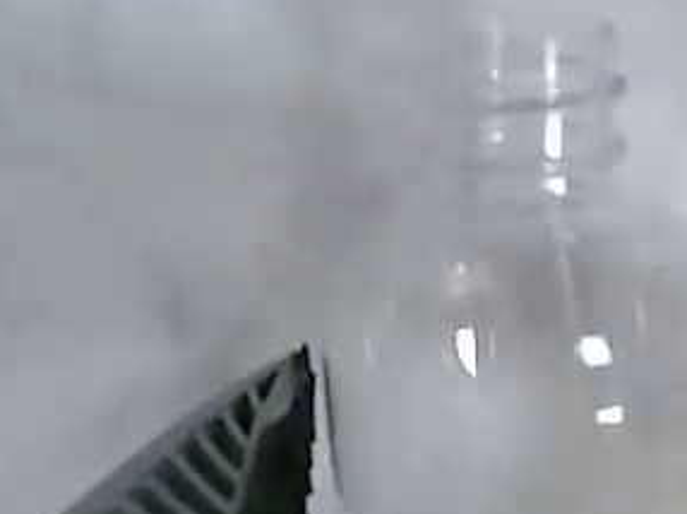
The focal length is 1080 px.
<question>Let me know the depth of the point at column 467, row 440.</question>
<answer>5.0 in</answer>
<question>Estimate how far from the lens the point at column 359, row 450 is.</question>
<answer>5.1 in</answer>
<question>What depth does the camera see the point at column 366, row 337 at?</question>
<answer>5.1 in</answer>
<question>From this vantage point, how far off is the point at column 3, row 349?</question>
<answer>5.6 in</answer>
